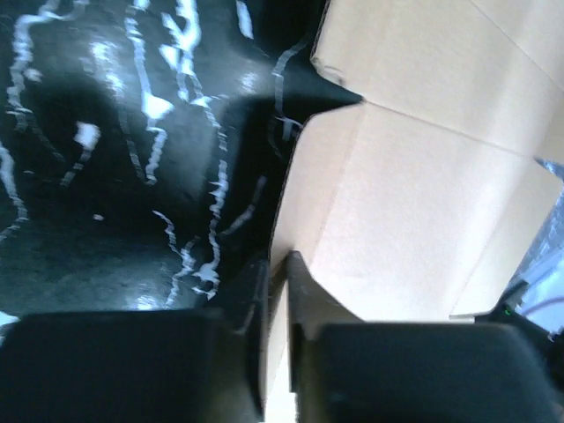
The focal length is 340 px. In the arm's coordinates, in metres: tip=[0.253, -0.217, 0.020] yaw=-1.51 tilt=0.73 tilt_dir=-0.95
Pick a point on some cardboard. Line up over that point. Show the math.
Cardboard: pixel (418, 200)
Going straight down, the gripper lands at: (278, 259)
Offset right in the image ≈ 0.116 m
Offset up in the image ≈ -0.008 m (measured parallel to the ground, though from here the point appears above the landing spot)
Image right, in the arm's axes = (cos(yaw), sin(yaw)) = (cos(-1.51), sin(-1.51)) = (0.061, -0.998)
Image up, in the arm's axes = (-sin(yaw), cos(yaw)) = (0.998, 0.061)
Move = offset right * image right + offset up * image up = 0.116 * (0.061, -0.998) + (-0.008) * (0.998, 0.061) = (-0.001, -0.116) m
New position = tip + move = (0.253, -0.217) + (-0.001, -0.116) = (0.252, -0.333) m
Length of the move = sqrt((-0.001)^2 + (-0.116)^2) = 0.116 m
Already lined up (within 0.02 m)? 0.116 >= 0.02, so no
